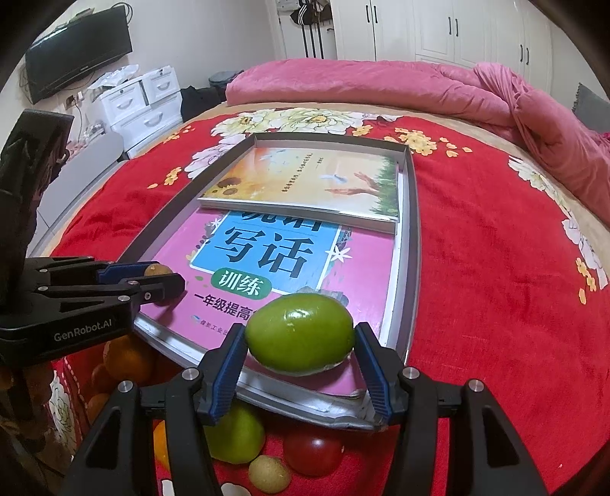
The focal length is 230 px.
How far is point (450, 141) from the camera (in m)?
0.278
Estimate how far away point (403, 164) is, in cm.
24.3
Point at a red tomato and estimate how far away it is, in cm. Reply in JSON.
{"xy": [315, 454], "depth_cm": 8.5}
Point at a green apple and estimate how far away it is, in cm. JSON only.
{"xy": [236, 438], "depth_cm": 8.7}
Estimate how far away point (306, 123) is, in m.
0.375
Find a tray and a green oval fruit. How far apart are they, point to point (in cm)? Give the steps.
Tray: pixel (414, 245), depth ~ 14.7 cm
Green oval fruit: pixel (298, 333), depth ~ 10.1 cm
Difference across the image ~ 9.0 cm
Depth difference = 14.7 - 10.1 = 4.6 cm
Straight-line distance = sqrt(difference across the image**2 + depth difference**2) = sqrt(9.0**2 + 4.6**2) = 10.1 cm
